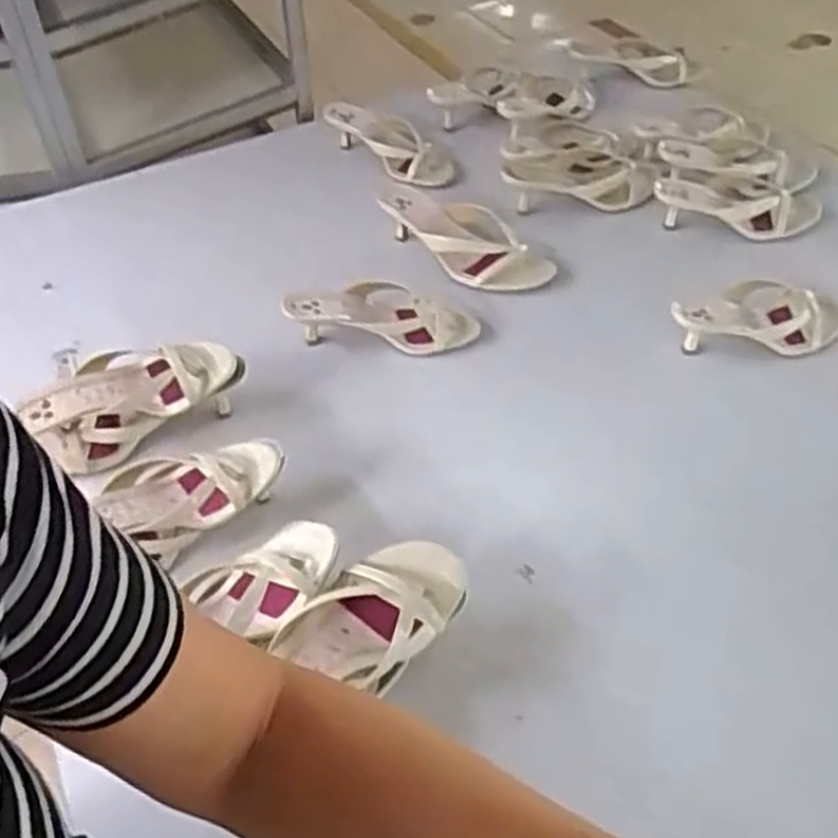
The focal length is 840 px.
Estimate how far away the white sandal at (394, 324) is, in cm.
99.1
